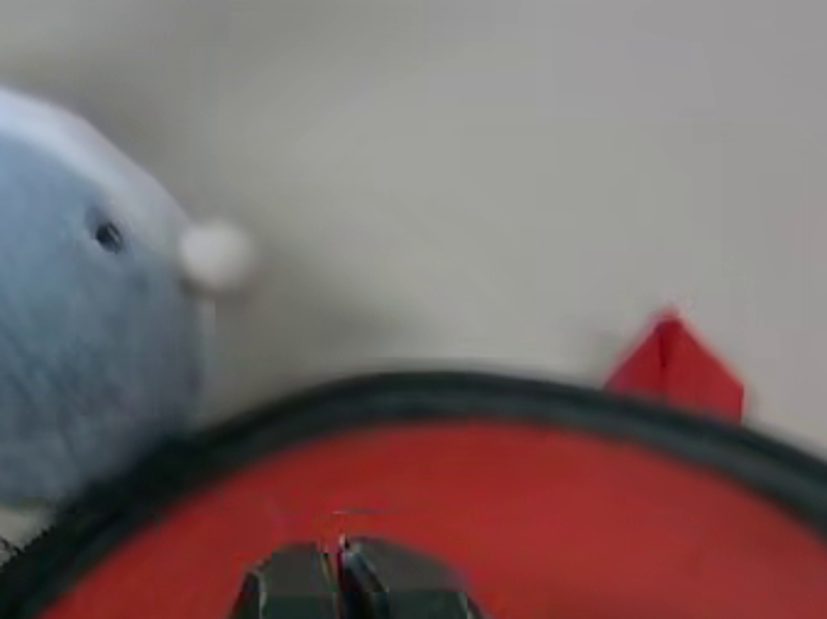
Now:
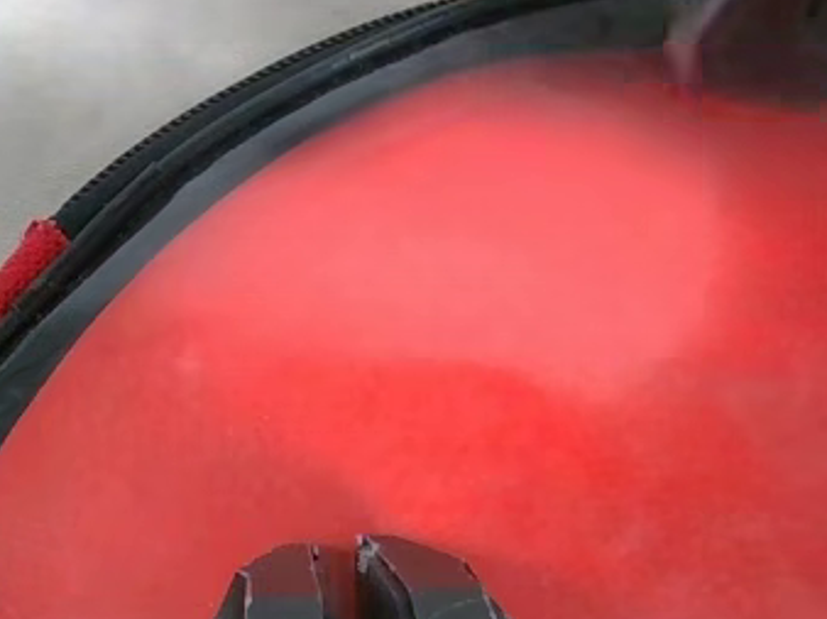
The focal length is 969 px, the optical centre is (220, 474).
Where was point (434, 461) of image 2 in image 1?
out of view
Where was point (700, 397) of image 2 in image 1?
out of view
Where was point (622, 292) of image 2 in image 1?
hidden
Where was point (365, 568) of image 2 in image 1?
on the gripper
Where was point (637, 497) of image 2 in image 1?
out of view
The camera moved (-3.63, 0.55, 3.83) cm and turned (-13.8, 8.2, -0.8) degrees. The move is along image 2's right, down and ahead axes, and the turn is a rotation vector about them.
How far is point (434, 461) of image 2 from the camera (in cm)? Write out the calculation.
Match in image 1: out of view, so can't triangulate
Depth ≈ 11.1 cm
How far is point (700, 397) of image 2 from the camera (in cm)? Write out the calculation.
Match in image 1: out of view, so can't triangulate
Depth ≈ 11.3 cm
